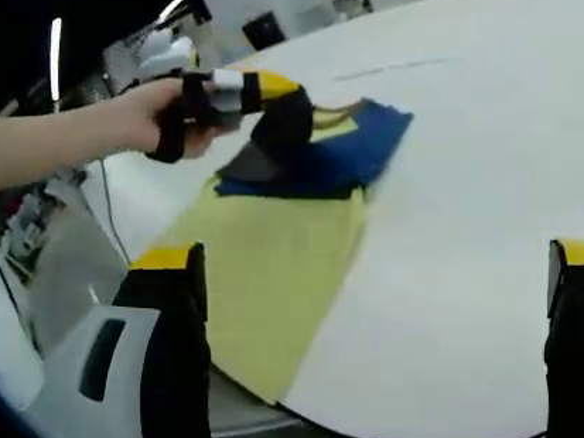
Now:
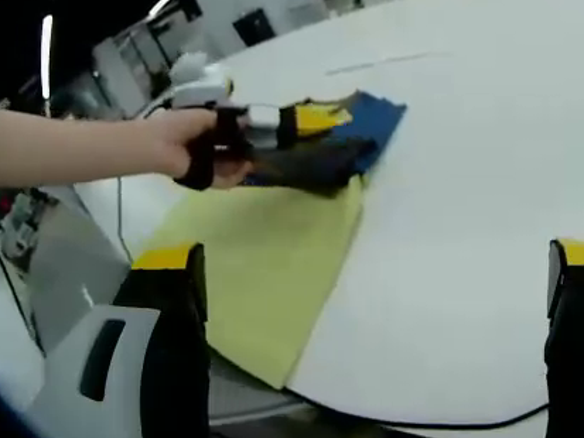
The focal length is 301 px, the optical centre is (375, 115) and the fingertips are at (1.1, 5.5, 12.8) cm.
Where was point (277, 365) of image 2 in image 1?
[273, 378]
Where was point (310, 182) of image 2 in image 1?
[313, 194]
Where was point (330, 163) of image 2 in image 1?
[332, 172]
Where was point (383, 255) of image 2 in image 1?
[386, 271]
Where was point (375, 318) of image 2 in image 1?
[375, 335]
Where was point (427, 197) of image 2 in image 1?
[433, 211]
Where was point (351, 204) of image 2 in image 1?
[354, 217]
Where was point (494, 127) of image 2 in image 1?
[503, 137]
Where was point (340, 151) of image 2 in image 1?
[343, 161]
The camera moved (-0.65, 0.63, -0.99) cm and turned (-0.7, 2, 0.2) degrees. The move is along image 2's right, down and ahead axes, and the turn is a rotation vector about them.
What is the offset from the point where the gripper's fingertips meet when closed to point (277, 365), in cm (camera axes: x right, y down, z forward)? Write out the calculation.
Same point in image 1: (273, 378)
Lens distortion: too large to triangulate
Depth ≈ 17.3 cm
Right of the camera ≈ -8.1 cm
Down from the camera ≈ 20.6 cm
From the fingertips = (right, down, depth) - fingertips = (-8.1, 20.6, 17.3) - (1.1, 5.5, 12.8) = (-9.2, 15.1, 4.5) cm
Between the fingers? no
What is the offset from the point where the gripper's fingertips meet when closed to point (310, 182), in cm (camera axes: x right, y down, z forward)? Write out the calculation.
Same point in image 1: (313, 194)
Lens distortion: small
Without the rotation = (313, 194) rotated by (0.7, -2, -0.2) degrees = (302, 191)
Parallax in y = 191 - 182 = 9 px, too small to triangulate
Depth ≈ 35.6 cm
Right of the camera ≈ -7.9 cm
Down from the camera ≈ 8.3 cm
From the fingertips = (right, down, depth) - fingertips = (-7.9, 8.3, 35.6) - (1.1, 5.5, 12.8) = (-9.0, 2.8, 22.8) cm
Between the fingers? no
